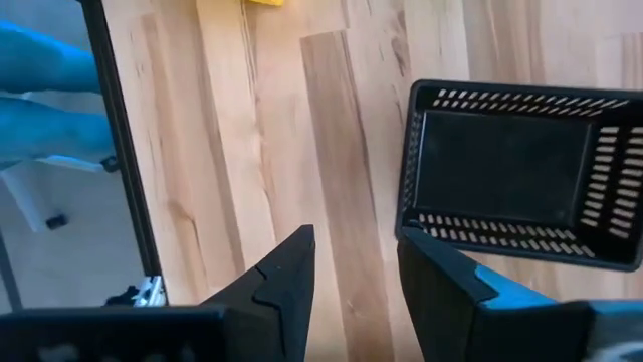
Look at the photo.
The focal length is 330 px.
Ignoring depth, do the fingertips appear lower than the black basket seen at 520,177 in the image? yes
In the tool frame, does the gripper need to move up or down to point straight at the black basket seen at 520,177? down
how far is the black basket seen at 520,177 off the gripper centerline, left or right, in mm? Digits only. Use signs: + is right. 145
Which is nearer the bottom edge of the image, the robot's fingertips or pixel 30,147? the robot's fingertips
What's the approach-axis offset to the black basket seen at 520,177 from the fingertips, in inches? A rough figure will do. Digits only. 6
